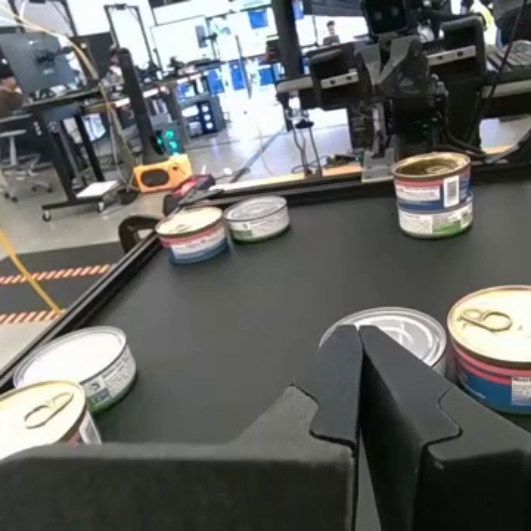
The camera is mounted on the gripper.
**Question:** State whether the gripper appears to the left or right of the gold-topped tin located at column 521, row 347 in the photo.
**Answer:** Left

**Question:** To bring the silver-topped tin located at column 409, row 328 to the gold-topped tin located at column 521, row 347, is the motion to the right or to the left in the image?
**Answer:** Right

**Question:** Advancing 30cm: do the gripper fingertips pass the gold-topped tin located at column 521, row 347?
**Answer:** Yes

